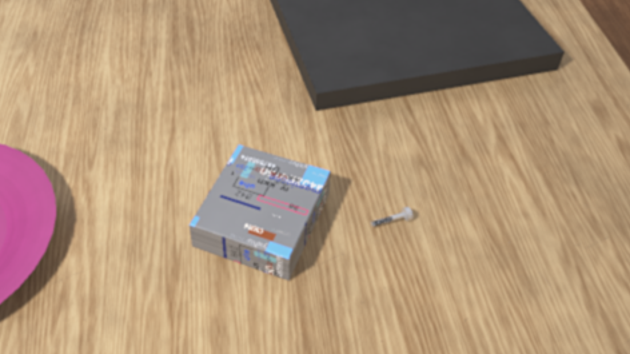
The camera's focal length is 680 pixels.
Question: Given the box near column 399, row 15 and pixel column 200, row 231, return the one closer to the camera. Return JSON.
Answer: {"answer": "pixel column 200, row 231"}

Question: Is pixel column 383, row 90 nearer the camera than pixel column 292, row 175, or is it the reverse? Return JSON.
Answer: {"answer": "pixel column 292, row 175"}

Question: Pick the farther one: pixel column 47, row 178 or pixel column 627, row 98. Return JSON.
Answer: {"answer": "pixel column 627, row 98"}

Question: How far away does pixel column 15, row 195 sit from the point where this was shot, in mm? Return JSON.
Answer: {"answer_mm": 489}

Question: What's the distance to pixel column 12, row 177 from the camera position, in mm? Return JSON.
Answer: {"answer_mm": 498}

